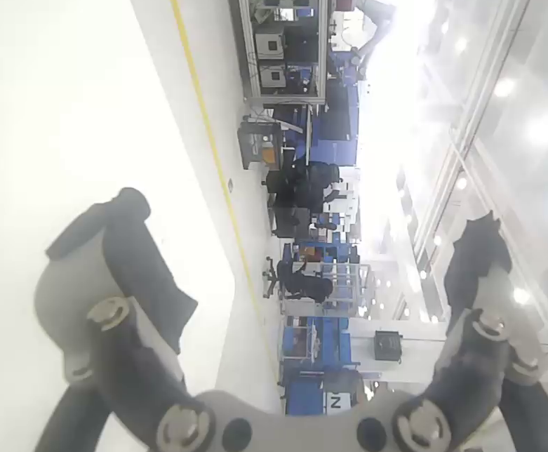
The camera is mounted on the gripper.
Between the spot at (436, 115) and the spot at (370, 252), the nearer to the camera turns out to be the spot at (436, 115).
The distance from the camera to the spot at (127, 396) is 0.07 m.
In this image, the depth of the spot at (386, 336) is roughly 6.25 m.
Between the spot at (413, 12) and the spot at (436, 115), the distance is 1.80 m.
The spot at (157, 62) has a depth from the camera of 1.78 m.
